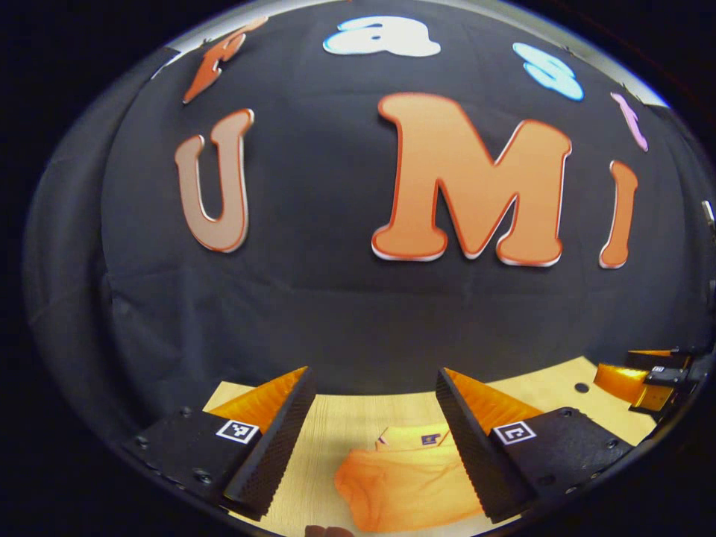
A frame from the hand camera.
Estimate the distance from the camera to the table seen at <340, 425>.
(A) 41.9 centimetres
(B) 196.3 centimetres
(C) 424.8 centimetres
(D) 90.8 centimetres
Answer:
A
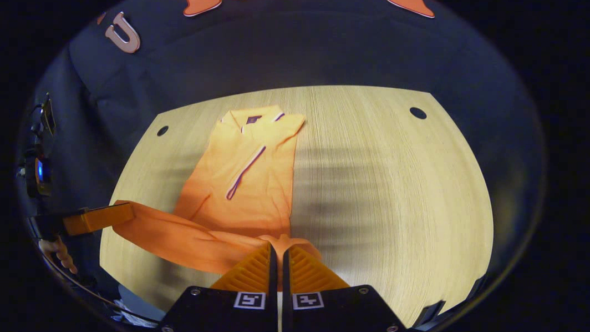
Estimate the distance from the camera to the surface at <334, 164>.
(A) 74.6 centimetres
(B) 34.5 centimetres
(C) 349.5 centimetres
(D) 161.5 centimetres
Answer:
B
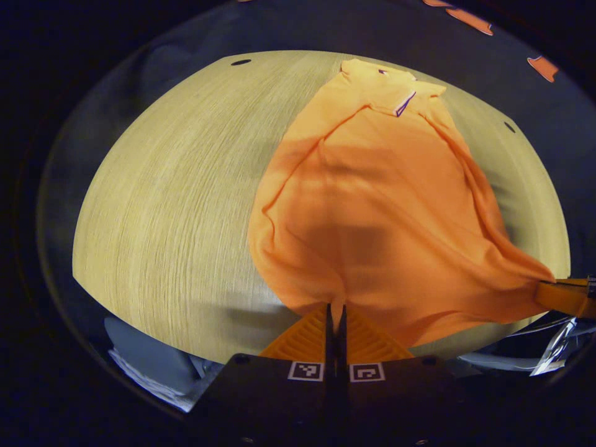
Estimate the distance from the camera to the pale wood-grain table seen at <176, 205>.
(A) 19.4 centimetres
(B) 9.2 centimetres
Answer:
A
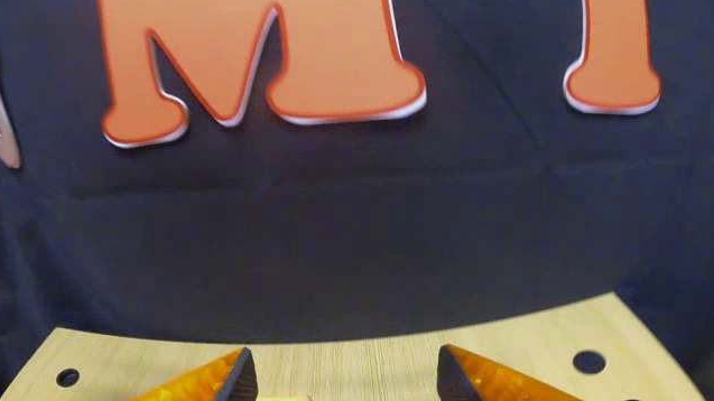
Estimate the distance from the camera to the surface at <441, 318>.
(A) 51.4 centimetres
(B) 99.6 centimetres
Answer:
A
